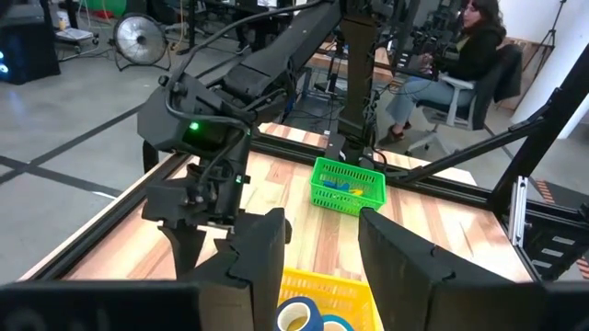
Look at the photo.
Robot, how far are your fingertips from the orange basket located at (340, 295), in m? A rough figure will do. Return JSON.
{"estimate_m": 0.34}
